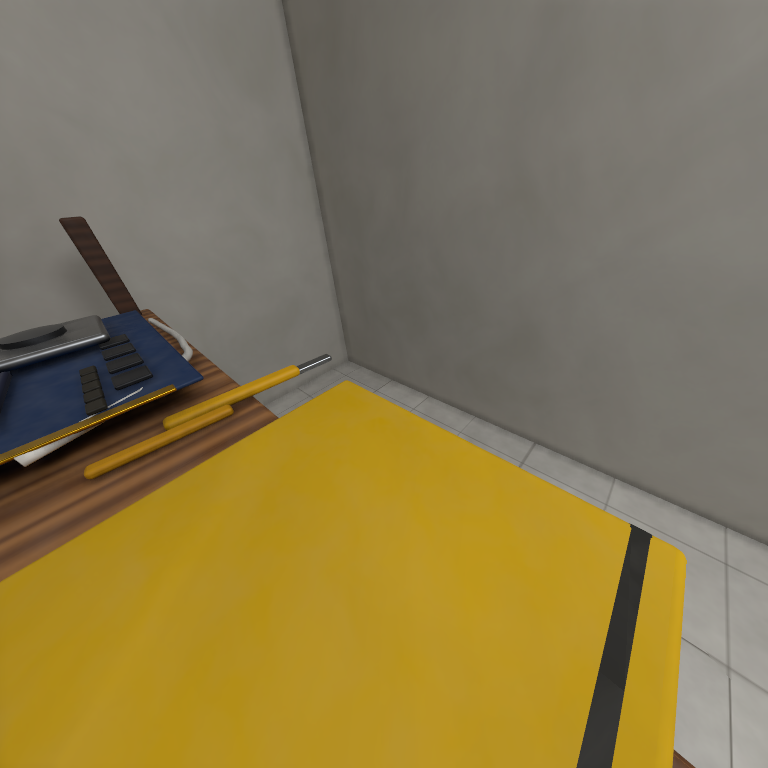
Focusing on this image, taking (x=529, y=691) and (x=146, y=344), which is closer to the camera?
(x=529, y=691)

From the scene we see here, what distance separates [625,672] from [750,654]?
1036 mm

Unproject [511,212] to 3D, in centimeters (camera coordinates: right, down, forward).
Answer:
(42.7, -57.5, 91.9)

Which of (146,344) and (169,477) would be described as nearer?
(169,477)

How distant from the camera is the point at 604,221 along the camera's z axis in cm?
77.5

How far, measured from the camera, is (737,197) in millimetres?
611

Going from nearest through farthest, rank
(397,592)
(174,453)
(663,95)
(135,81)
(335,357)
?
(397,592) → (174,453) → (663,95) → (135,81) → (335,357)

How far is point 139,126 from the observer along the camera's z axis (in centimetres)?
97.4

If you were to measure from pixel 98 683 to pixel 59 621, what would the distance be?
0.230ft

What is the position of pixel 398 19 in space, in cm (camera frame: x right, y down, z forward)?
(4.7, -118.1, 88.9)

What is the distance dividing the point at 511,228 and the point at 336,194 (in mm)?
939

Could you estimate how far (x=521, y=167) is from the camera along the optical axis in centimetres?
84.6

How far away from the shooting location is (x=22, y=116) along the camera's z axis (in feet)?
2.652

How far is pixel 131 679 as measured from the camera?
0.588 feet

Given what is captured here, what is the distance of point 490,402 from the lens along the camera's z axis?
4.411 ft

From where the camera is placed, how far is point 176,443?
391mm

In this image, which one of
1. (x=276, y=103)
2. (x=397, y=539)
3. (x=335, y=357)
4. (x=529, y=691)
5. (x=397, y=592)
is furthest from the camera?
(x=335, y=357)

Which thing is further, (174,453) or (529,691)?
(174,453)

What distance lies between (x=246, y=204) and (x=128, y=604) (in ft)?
5.043

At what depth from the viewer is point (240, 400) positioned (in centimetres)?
45.8

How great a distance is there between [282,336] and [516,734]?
5.583 feet

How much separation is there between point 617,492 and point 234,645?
4.359 feet

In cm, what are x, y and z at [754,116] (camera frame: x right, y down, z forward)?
(74.9, -54.1, 55.5)
